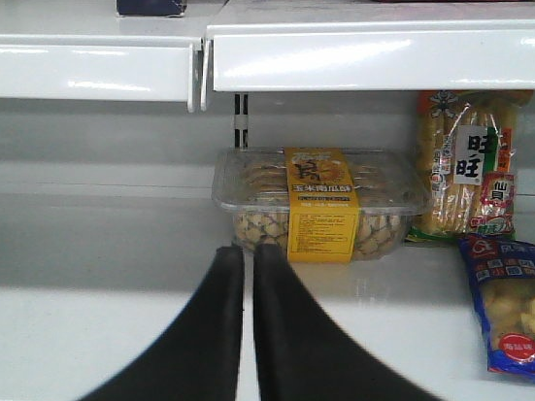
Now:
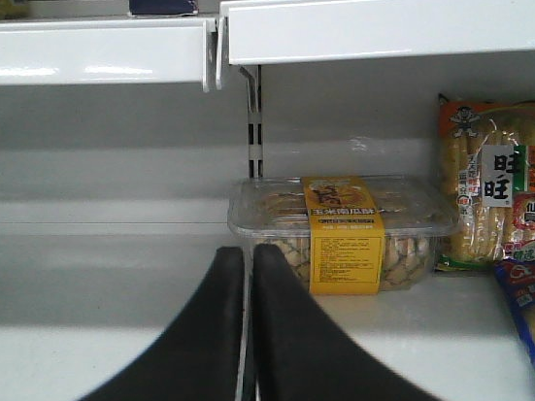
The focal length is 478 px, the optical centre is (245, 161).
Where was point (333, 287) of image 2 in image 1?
[309, 257]
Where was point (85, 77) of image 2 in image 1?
[76, 91]
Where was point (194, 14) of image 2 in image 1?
[182, 15]
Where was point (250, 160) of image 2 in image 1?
[236, 129]
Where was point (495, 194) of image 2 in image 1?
[466, 172]
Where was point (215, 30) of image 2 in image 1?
[201, 49]
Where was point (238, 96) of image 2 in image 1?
hidden
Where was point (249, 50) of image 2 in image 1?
[232, 78]
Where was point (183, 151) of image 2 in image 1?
[169, 119]
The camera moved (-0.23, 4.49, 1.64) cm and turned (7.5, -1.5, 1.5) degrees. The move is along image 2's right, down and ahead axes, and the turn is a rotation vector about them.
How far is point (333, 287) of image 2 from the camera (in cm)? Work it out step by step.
Match in image 1: (309, 257)
Lens distortion: small
With the camera's turn undone = (309, 257) rotated by (-7.5, 1.5, -1.5) degrees = (328, 323)
Parallax in y = 323 − 287 = 36 px
Pixels from centre = 323 − 161 = 162 px
Depth = (focal length × move down − pixels from centre × move ahead) / parallax = (478 × 4.49 − 162 × 1.64) / 36 = (2146.22 − 265.68) / 36 = 1880.54 / 36 = 52.2 cm
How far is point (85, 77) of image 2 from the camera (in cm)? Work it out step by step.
Match in image 1: (76, 91)
Lens distortion: small
With the camera's turn undone = (76, 91) rotated by (-7.5, 1.5, -1.5) degrees = (91, 159)
Parallax in y = 159 − 77 = 82 px
Pixels from centre = 159 − 161 = -2 px
Depth = (focal length × move down − pixels from centre × move ahead) / parallax = (478 × 4.49 − (-2) × 1.64) / 82 = (2146.22 − (-3.28)) / 82 = 2149.5 / 82 = 26.2 cm
